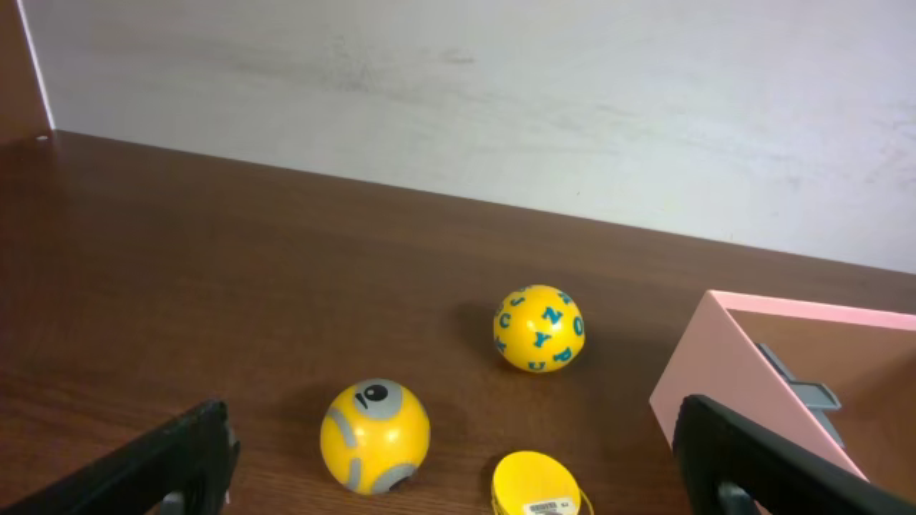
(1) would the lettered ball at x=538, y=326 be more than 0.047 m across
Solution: Yep
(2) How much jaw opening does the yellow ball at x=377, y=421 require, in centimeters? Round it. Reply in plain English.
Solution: Side to side, the width of the yellow ball at x=377, y=421 is about 5 cm.
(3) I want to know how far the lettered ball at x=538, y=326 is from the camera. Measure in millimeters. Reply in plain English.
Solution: The lettered ball at x=538, y=326 sits 319 mm from the camera.
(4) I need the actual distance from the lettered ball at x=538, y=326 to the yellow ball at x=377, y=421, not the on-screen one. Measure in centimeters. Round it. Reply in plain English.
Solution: Taking depth into account, the lettered ball at x=538, y=326 and the yellow ball at x=377, y=421 are 14 cm apart.
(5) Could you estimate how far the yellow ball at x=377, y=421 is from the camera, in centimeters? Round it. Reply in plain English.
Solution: The z-distance from the camera to the yellow ball at x=377, y=421 is 23 cm.
